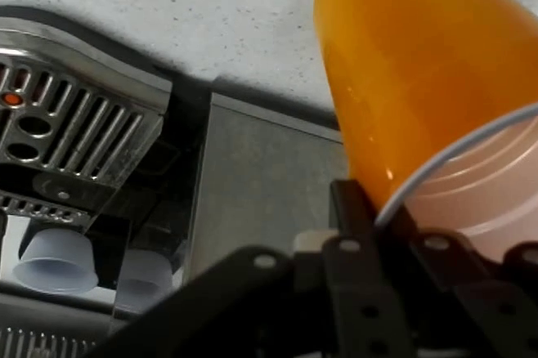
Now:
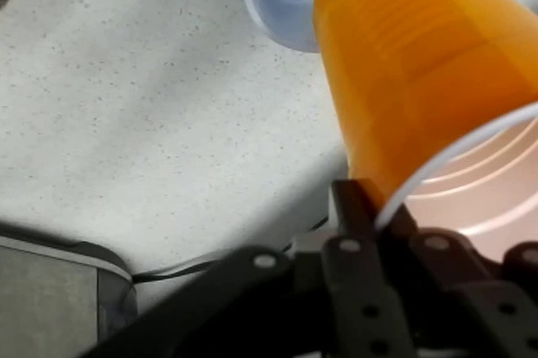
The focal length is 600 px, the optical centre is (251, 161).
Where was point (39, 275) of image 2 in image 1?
[310, 158]
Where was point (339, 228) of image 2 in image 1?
on the gripper
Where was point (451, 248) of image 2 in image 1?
on the gripper
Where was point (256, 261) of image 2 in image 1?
on the gripper
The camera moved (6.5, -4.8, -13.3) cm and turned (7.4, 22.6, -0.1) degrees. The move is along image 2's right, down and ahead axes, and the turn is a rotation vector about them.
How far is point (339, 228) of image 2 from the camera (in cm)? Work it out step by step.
In image 1: it moves with the camera, so can't triangulate
Depth by eye ~ 14.2 cm
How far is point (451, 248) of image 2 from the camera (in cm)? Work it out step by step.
In image 1: it moves with the camera, so can't triangulate
Depth by eye ~ 12.7 cm
